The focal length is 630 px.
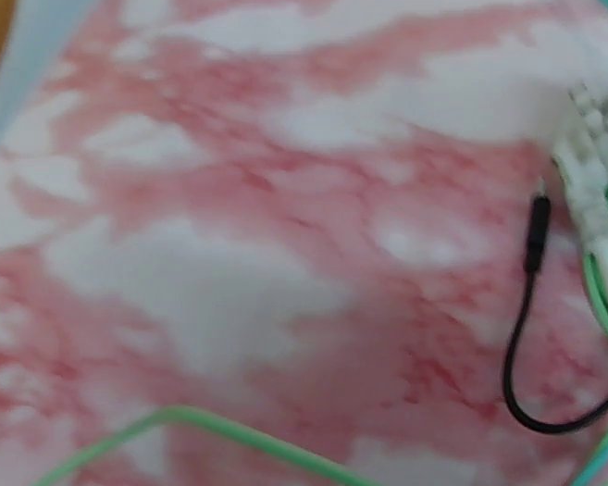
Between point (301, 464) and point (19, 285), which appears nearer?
point (301, 464)

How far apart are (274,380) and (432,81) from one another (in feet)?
0.398

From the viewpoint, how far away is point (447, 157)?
20.5 cm

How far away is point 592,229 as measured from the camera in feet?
0.553

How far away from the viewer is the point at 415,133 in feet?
0.697

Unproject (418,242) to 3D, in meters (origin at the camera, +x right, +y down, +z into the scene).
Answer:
(0.036, 0.000, 0.193)

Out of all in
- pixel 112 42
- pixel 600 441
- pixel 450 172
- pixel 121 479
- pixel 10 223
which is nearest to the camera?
pixel 600 441

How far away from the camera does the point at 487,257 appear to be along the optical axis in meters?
0.186

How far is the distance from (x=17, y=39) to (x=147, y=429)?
257 mm

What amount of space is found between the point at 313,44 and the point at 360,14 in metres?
0.025

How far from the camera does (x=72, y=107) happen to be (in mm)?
258

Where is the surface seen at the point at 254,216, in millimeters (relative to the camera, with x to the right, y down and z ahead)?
(-16, -9, 210)

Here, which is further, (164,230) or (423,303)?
(164,230)

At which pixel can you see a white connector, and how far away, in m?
(589, 184), 0.173 m

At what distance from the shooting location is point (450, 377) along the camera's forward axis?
0.560 ft

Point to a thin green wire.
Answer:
(268, 445)

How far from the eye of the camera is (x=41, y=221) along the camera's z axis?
0.754 ft

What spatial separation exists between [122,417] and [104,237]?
0.069m

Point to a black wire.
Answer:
(510,367)

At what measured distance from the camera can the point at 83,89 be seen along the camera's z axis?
26.2 centimetres
